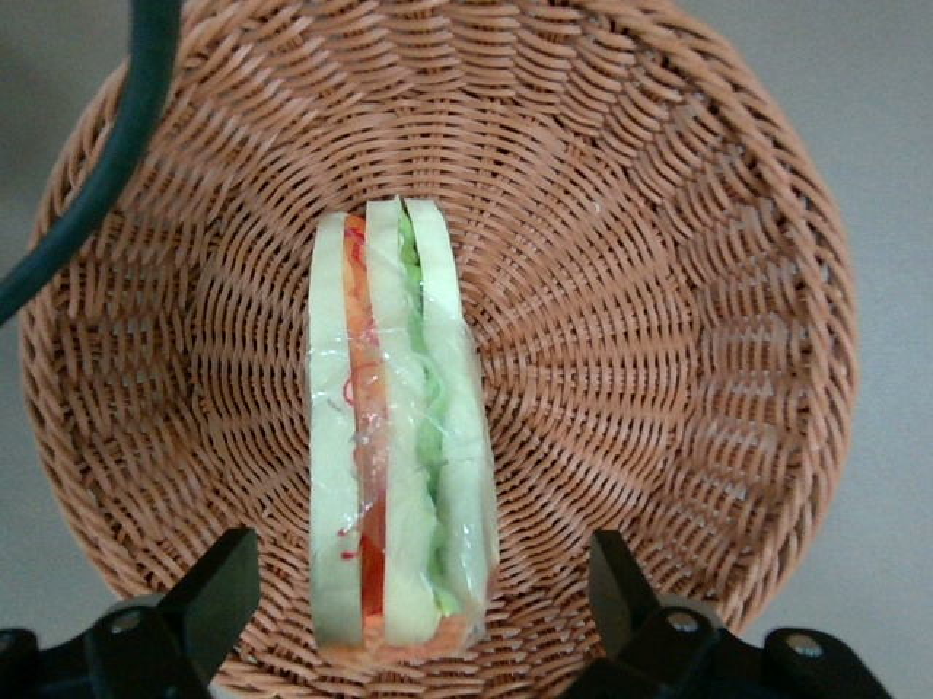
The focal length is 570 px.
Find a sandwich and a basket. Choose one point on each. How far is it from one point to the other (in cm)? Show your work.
Sandwich: at (397, 436), depth ≈ 15.2 cm
Basket: at (655, 364), depth ≈ 23.2 cm
Offset in the image plane ≈ 9.7 cm
Depth offset = 23.2 − 15.2 = 8.0 cm
Total distance = √(offset in the image plane² + depth offset²) = √(9.7² + 8.0²) = 12.6 cm
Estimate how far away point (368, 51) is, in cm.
20.1
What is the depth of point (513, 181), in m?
0.221
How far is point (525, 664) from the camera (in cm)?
23.3
